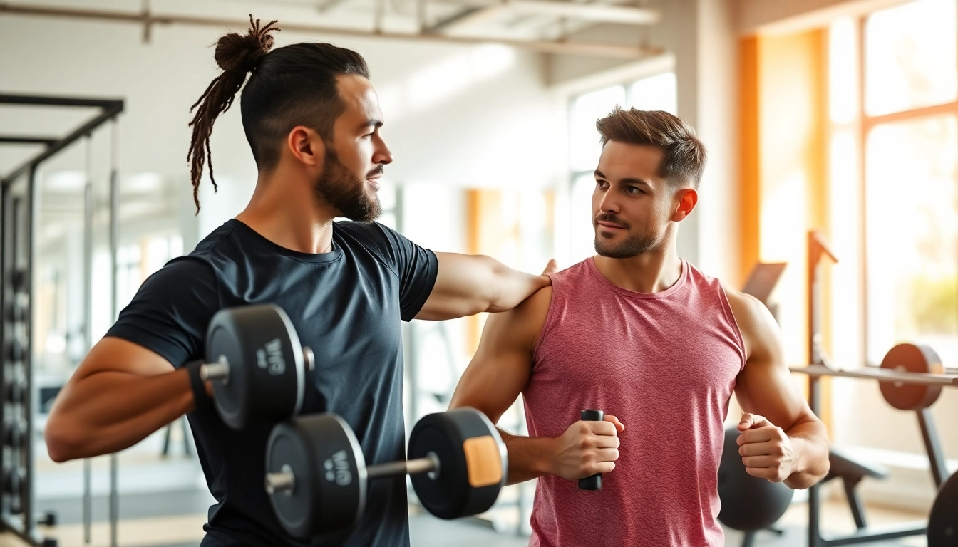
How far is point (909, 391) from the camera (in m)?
4.141
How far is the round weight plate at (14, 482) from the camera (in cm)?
546.1
